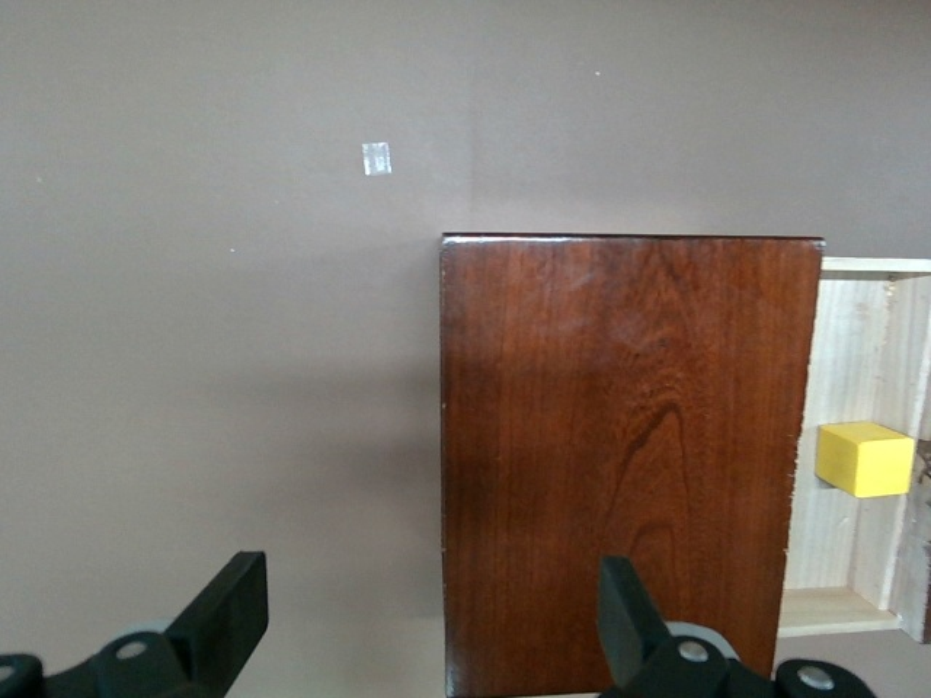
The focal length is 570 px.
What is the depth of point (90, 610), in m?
0.60
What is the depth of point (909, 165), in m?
0.58
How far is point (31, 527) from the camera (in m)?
0.58
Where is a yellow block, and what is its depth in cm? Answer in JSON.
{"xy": [864, 458], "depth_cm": 45.9}
